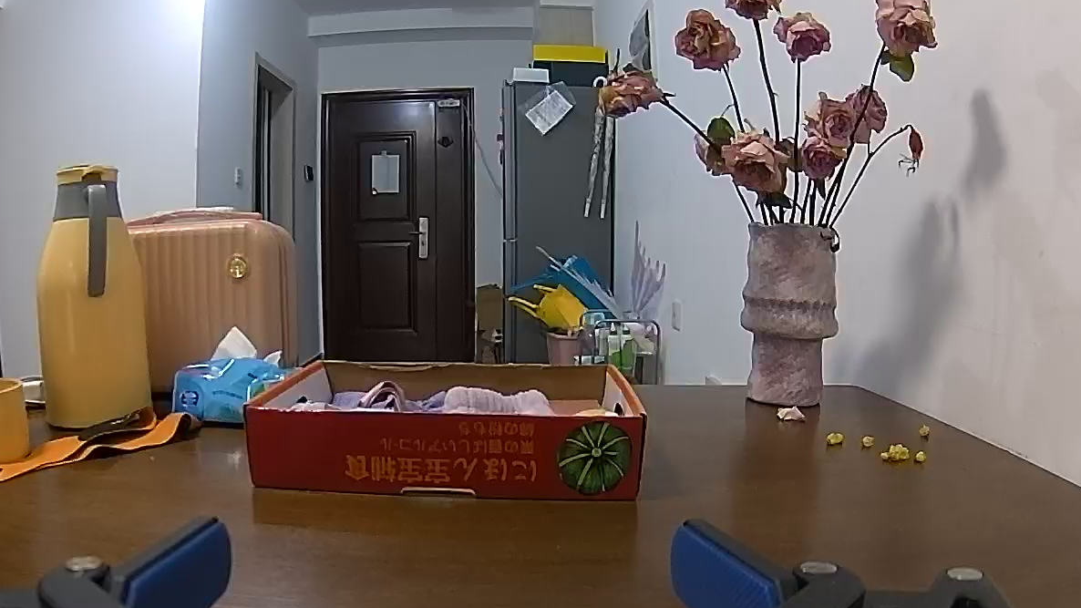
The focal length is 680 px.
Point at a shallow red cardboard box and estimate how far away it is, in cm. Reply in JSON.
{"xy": [444, 459], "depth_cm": 53.2}
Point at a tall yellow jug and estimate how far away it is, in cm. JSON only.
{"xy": [93, 304], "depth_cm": 69.8}
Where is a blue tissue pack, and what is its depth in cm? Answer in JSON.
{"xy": [225, 386], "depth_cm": 74.3}
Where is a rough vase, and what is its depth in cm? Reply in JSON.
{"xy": [790, 314], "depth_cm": 79.3}
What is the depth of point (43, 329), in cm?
70.3
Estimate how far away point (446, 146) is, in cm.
500.5
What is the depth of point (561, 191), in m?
3.319
